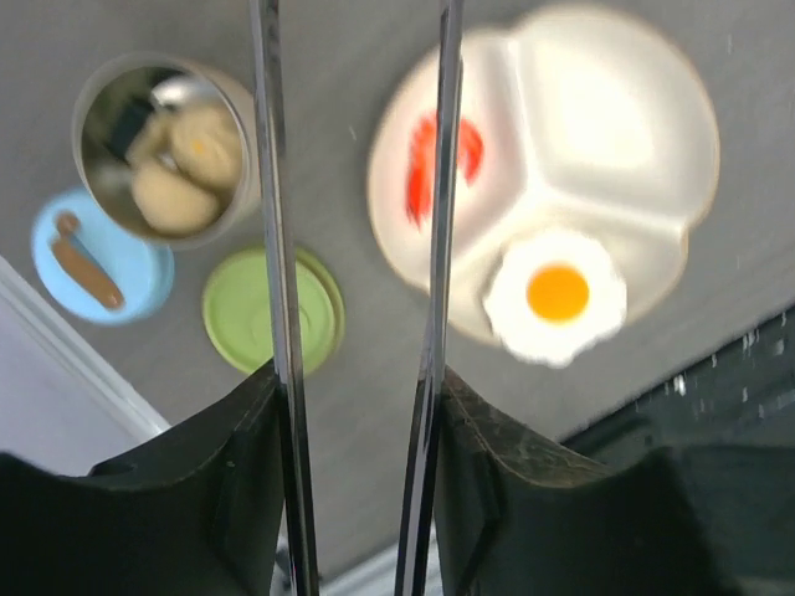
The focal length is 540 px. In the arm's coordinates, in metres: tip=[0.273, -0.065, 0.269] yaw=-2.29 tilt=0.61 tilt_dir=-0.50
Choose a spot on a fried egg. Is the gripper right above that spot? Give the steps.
Fried egg: at (554, 301)
Spot straight below the gripper: (412, 235)
Error right in the image ≈ 0.096 m
Error up in the image ≈ -0.041 m
Image right, in the arm's axes = (cos(yaw), sin(yaw)) = (cos(-2.29), sin(-2.29)) = (-0.659, -0.752)
Image up, in the arm's axes = (-sin(yaw), cos(yaw)) = (0.752, -0.659)
Move = error right × image right + error up × image up = 0.096 × (-0.659, -0.752) + (-0.041) × (0.752, -0.659) = (-0.094, -0.045) m
Goal = tip + move = (0.273, -0.065) + (-0.094, -0.045) = (0.179, -0.110) m
Length of the move = √((-0.094)² + (-0.045)²) = 0.104 m
Lined up (within 0.02 m)? 0.104 ≥ 0.02, so no
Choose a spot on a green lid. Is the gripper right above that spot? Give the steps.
Green lid: at (236, 307)
Spot straight below the gripper: (412, 235)
Error right in the image ≈ -0.137 m
Error up in the image ≈ -0.063 m
Image right, in the arm's axes = (cos(yaw), sin(yaw)) = (cos(-2.29), sin(-2.29)) = (-0.659, -0.752)
Image up, in the arm's axes = (-sin(yaw), cos(yaw)) = (0.752, -0.659)
Move = error right × image right + error up × image up = -0.137 × (-0.659, -0.752) + (-0.063) × (0.752, -0.659) = (0.043, 0.145) m
Goal = tip + move = (0.273, -0.065) + (0.043, 0.145) = (0.316, 0.080) m
Length of the move = √(0.043² + 0.145²) = 0.151 m
Lined up (within 0.02 m)? 0.151 ≥ 0.02, so no
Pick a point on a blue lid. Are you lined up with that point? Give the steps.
Blue lid: at (134, 261)
Spot straight below the gripper: (412, 235)
Error right in the image ≈ -0.210 m
Error up in the image ≈ -0.024 m
Image right, in the arm's axes = (cos(yaw), sin(yaw)) = (cos(-2.29), sin(-2.29)) = (-0.659, -0.752)
Image up, in the arm's axes = (-sin(yaw), cos(yaw)) = (0.752, -0.659)
Move = error right × image right + error up × image up = -0.210 × (-0.659, -0.752) + (-0.024) × (0.752, -0.659) = (0.120, 0.174) m
Goal = tip + move = (0.273, -0.065) + (0.120, 0.174) = (0.393, 0.109) m
Length of the move = √(0.120² + 0.174²) = 0.211 m
Lined up (within 0.02 m)? 0.211 ≥ 0.02, so no
